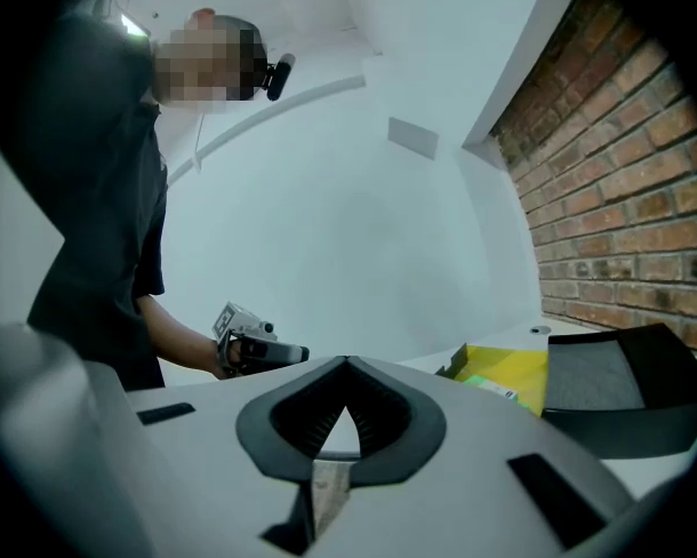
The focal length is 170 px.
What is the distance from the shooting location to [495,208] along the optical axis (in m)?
0.495

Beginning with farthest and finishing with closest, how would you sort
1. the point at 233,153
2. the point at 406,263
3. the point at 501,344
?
the point at 233,153 → the point at 406,263 → the point at 501,344

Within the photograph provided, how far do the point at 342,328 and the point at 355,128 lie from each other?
40.40 inches

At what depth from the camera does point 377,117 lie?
0.734 m

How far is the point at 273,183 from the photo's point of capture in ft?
2.730

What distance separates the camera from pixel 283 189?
818 millimetres

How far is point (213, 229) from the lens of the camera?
0.914 m

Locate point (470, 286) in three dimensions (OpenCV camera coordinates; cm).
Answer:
(45.1, 2.9, 56.6)

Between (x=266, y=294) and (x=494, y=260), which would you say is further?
(x=266, y=294)

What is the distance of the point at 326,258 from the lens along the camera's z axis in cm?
76.2

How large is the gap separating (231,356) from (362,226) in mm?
660

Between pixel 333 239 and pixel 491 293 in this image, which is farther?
pixel 333 239

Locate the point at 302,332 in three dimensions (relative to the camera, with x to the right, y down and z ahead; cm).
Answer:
(-21.5, 24.8, 77.6)

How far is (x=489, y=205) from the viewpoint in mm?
501

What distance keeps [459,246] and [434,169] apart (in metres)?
0.382

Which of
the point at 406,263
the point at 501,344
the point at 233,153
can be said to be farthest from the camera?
the point at 233,153

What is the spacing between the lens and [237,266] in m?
0.860

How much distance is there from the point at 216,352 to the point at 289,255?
60.0cm

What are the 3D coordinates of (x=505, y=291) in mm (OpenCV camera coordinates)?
(558, 44, 491)

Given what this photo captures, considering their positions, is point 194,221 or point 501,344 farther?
point 194,221

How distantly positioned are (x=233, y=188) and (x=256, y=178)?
0.185m

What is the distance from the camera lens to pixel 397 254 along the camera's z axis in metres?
0.705

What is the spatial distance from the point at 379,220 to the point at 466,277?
0.422 meters
